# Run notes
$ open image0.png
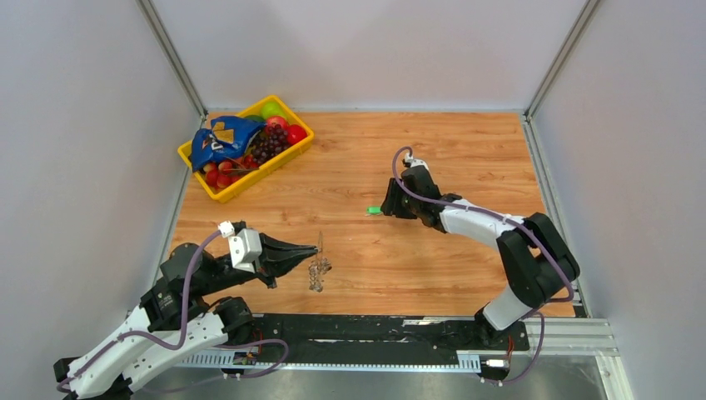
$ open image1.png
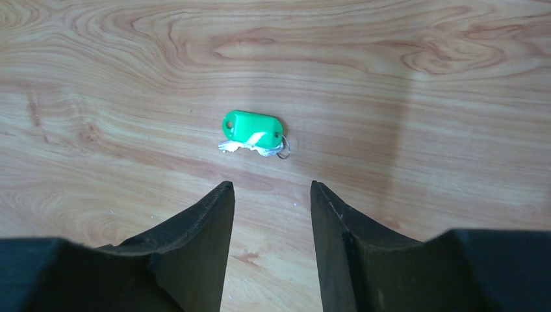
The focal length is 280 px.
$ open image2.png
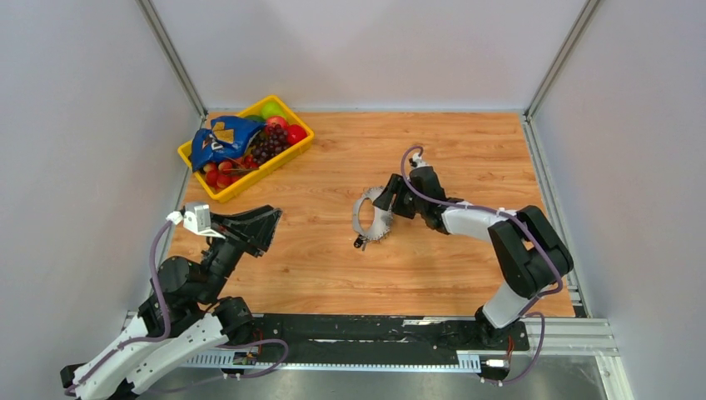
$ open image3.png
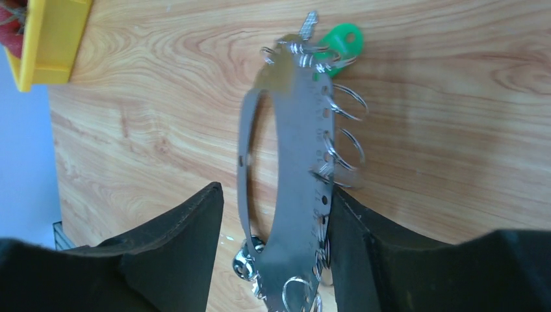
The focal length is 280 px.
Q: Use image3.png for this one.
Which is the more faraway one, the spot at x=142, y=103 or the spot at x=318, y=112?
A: the spot at x=142, y=103
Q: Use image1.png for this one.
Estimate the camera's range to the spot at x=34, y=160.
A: 314mm
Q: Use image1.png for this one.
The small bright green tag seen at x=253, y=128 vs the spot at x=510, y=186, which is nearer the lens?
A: the spot at x=510, y=186
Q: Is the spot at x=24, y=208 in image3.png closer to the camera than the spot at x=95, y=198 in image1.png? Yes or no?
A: no
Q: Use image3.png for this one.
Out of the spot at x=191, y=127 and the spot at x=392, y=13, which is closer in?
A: the spot at x=392, y=13
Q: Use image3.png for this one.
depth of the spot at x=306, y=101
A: 137mm
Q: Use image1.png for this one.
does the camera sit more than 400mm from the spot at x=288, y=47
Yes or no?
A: no
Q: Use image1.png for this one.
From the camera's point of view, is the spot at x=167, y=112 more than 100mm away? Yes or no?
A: yes
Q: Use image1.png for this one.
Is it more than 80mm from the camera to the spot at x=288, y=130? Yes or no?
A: yes
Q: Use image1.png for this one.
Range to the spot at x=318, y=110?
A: 179mm
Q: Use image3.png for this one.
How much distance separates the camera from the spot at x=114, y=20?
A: 326mm
